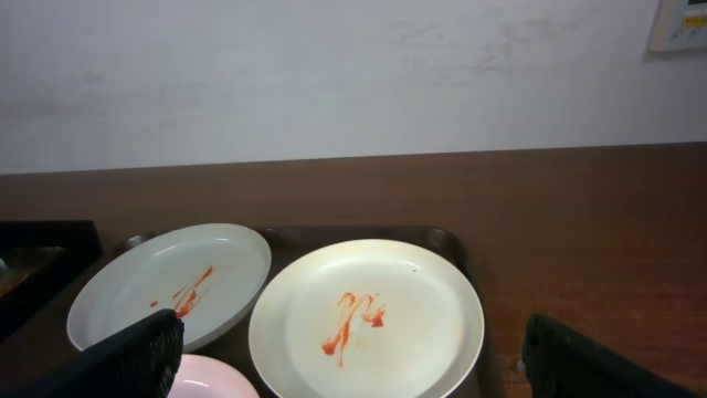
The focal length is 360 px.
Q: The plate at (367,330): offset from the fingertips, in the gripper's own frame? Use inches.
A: right: 0.5 in, down: 6.0 in, forward: 6.0 in
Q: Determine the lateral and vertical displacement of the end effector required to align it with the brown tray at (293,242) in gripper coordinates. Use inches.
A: left: 2.7 in, down: 6.0 in
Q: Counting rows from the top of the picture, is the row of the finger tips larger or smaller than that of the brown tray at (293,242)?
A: larger
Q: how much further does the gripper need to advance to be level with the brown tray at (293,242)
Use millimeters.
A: ~290 mm
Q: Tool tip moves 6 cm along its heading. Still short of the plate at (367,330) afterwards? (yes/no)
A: yes
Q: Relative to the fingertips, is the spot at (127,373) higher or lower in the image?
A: lower
